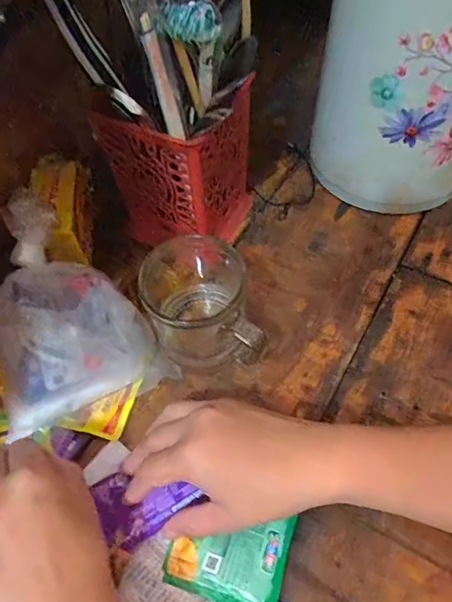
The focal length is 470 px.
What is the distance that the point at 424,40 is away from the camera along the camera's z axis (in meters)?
0.315

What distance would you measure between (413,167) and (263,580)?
0.341 m

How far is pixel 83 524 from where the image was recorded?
10.19 inches

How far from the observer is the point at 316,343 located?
1.262 ft

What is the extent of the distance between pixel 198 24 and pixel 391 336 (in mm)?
271

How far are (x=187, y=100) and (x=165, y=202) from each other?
8.5 centimetres

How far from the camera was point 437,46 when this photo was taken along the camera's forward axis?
31.7 cm

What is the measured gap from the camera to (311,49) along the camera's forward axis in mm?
426

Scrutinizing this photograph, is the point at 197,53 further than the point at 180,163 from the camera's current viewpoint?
No

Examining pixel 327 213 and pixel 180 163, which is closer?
pixel 180 163

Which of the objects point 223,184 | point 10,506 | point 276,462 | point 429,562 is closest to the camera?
point 10,506

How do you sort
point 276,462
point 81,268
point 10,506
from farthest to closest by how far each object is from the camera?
point 81,268, point 276,462, point 10,506

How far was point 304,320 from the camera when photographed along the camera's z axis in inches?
15.67

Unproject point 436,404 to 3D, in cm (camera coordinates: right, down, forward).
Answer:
(16.0, 7.9, 35.3)

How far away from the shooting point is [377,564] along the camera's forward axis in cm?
29.9

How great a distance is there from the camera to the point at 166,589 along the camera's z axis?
0.978ft

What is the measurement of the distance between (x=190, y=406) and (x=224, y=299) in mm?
111

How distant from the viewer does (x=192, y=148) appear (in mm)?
335

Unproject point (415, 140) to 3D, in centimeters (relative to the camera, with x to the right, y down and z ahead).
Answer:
(15.4, -13.0, 37.8)

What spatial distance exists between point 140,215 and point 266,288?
0.135 meters

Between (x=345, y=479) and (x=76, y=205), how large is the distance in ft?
1.033

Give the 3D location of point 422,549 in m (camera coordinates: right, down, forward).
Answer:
(0.127, 0.161, 0.301)

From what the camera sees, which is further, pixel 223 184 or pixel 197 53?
pixel 223 184
